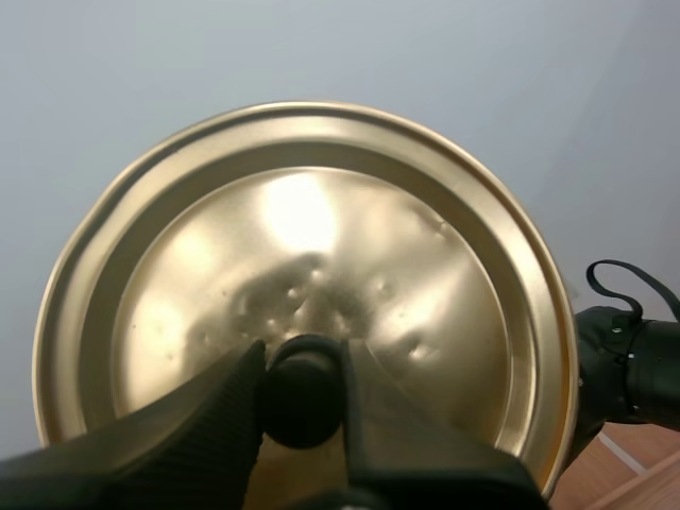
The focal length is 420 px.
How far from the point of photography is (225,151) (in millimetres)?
144

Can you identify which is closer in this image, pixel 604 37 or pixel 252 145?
pixel 252 145

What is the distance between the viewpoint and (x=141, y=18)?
33.1 cm

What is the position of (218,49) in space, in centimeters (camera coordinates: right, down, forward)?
(-11.1, -17.7, 35.4)

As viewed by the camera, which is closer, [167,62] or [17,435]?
[167,62]

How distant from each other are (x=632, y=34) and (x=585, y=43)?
0.212 ft

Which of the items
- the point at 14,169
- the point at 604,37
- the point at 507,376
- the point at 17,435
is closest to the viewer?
the point at 507,376

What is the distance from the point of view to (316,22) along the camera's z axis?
0.370m

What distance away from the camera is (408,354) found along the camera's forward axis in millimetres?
144

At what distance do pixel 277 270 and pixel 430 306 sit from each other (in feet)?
0.182

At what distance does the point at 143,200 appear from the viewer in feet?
0.464

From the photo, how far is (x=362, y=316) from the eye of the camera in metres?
0.145

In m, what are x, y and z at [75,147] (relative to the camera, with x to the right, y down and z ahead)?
(-0.229, -0.090, 0.345)

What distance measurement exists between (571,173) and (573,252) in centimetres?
11.0

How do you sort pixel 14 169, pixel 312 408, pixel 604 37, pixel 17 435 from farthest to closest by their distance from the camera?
pixel 604 37 > pixel 17 435 > pixel 14 169 > pixel 312 408

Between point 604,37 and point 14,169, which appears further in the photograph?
point 604,37

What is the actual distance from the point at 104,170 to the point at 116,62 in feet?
0.296

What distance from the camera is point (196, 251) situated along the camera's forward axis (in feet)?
0.485

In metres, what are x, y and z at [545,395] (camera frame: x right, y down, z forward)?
(0.065, 0.047, 0.135)

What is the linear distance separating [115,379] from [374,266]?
0.100 meters

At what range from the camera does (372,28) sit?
1.266 feet

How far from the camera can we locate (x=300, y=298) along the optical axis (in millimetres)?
146

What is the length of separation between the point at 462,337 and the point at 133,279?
0.390 ft
